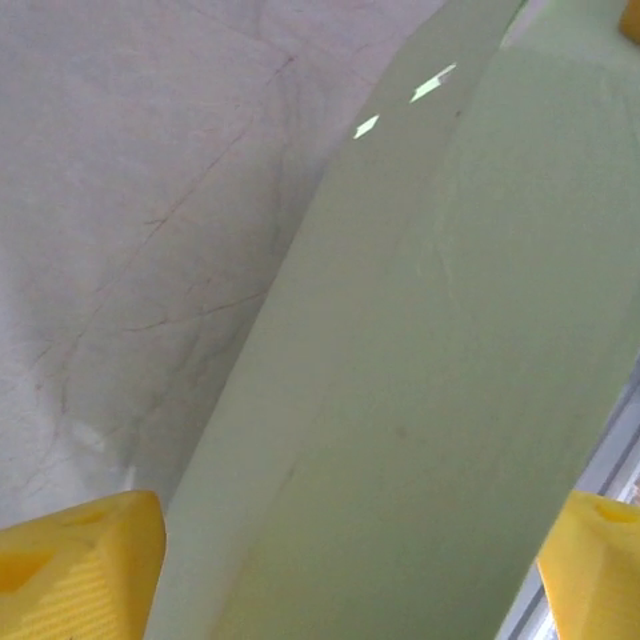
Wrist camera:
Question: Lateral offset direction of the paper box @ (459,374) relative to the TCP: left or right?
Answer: Right.

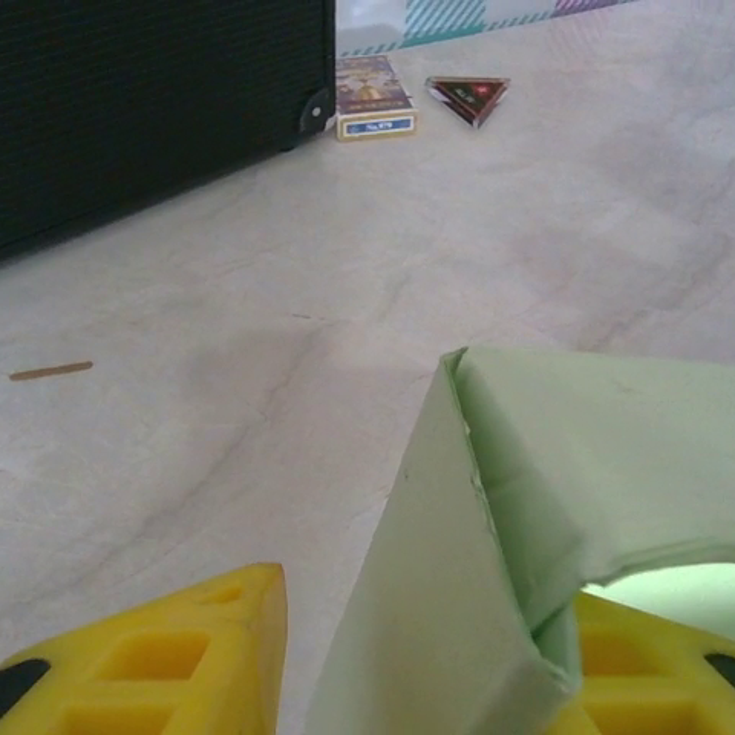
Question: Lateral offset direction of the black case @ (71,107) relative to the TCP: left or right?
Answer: Left.

